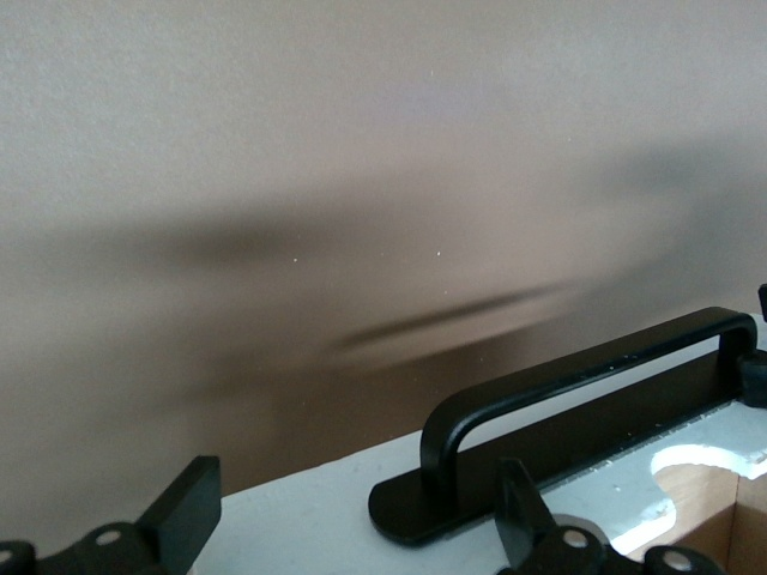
Which way must you shift to be aligned with the handle @ x=501, y=395: left or right?

right

Identify whether the end effector should move up or down in the wrist image to point at the handle @ x=501, y=395.

Nudge it up.

